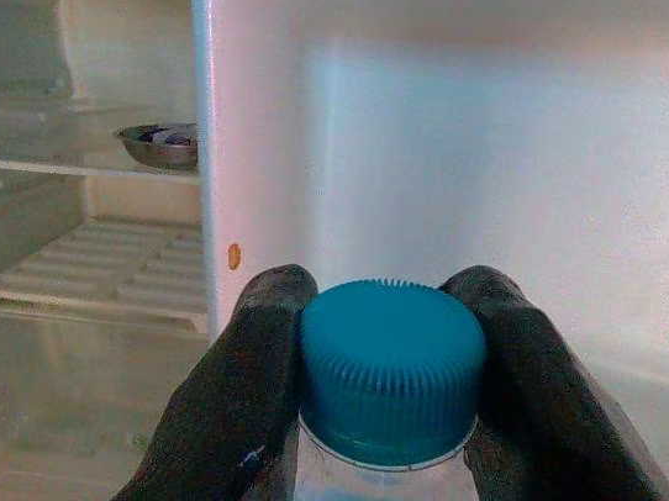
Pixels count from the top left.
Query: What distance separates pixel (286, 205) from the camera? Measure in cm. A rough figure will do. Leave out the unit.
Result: 27
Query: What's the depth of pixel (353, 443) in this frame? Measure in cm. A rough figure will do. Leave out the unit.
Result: 7
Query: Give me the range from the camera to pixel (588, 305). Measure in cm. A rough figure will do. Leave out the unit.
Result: 22
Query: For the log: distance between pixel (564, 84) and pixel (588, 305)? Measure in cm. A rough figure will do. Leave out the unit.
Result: 9
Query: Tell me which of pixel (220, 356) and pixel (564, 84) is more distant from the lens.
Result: pixel (564, 84)
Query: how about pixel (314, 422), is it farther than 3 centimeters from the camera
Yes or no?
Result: Yes
